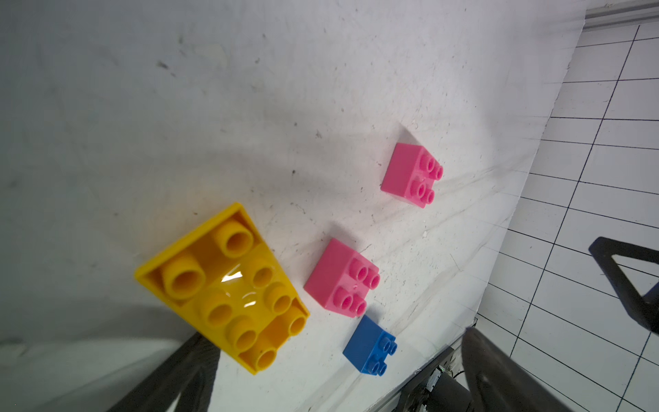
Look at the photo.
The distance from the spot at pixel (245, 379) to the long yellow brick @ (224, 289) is 7.4cm.
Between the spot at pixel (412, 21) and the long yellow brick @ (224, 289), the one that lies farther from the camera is the spot at pixel (412, 21).
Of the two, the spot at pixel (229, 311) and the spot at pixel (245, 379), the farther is the spot at pixel (245, 379).
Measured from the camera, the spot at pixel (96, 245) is 6.4cm away.
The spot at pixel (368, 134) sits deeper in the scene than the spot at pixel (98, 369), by 5.3cm.
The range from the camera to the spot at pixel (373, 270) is 13.8cm.
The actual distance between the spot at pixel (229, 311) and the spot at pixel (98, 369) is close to 4.5cm.
